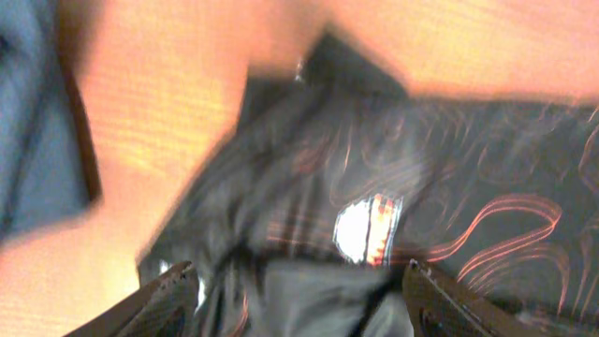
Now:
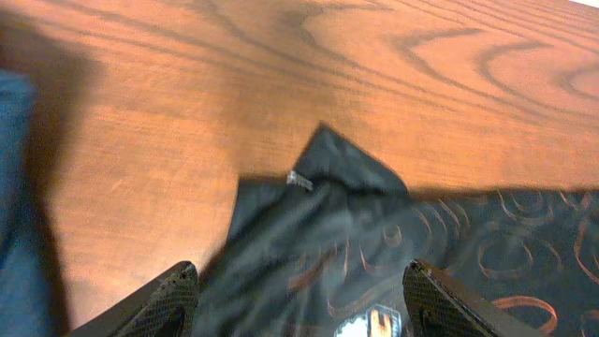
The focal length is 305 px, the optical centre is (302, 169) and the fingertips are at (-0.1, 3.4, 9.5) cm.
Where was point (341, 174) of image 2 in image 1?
[343, 74]
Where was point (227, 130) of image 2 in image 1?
[239, 22]
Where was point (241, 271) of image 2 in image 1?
[250, 153]
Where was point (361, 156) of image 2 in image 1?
[362, 60]
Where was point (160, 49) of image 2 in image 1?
out of view
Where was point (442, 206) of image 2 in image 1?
[442, 110]
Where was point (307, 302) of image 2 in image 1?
[310, 187]
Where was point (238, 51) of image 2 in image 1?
out of view
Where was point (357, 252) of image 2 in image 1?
[358, 145]
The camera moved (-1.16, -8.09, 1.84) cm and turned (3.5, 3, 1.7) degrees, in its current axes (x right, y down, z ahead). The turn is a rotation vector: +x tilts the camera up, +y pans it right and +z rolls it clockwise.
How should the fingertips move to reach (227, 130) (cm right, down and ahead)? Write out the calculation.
In image 1: (239, 22)
Lens distortion: small
Without the rotation = (239, 22) rotated by (-3.5, -3, -1.7) degrees = (220, 45)
Parallax in y = 45 - 130 = -85 px
Pixels from centre = 45 - 169 = -124 px
Depth = (focal length * move down - pixels from centre * move ahead) / parallax = (305 * (-8.09) - (-124) * 1.84) / (-85) = (-2467.45 - (-228.16)) / (-85) = -2239.29 / (-85) = 26.3 cm
Right of the camera = (x - centre x) * depth / focal length = (227 - 302) * 26.3 / 305 = -6.5 cm
Down from the camera = (y - centre y) * depth / focal length = (130 - 169) * 26.3 / 305 = -3.4 cm
Offset = (right, down, depth) - fingertips = (-6.5, -3.4, 26.3) - (-0.1, 3.4, 9.5) = (-6.4, -6.8, 16.8) cm
Between the fingers? no
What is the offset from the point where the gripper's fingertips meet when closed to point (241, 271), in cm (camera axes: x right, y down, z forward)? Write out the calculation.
In image 1: (250, 153)
Lens distortion: small
Without the rotation = (250, 153) rotated by (-3.5, -3, -1.7) degrees = (233, 173)
Parallax in y = 173 - 271 = -98 px
Pixels from centre = 173 - 169 = 4 px
Depth = (focal length * move down - pixels from centre * move ahead) / parallax = (305 * (-8.09) - 4 * 1.84) / (-98) = (-2467.45 - 7.36) / (-98) = -2474.81 / (-98) = 25.3 cm
Right of the camera = (x - centre x) * depth / focal length = (241 - 302) * 25.3 / 305 = -5.1 cm
Down from the camera = (y - centre y) * depth / focal length = (271 - 169) * 25.3 / 305 = 8.5 cm
Offset = (right, down, depth) - fingertips = (-5.1, 8.5, 25.3) - (-0.1, 3.4, 9.5) = (-5.0, 5.1, 15.8) cm
Between the fingers? no
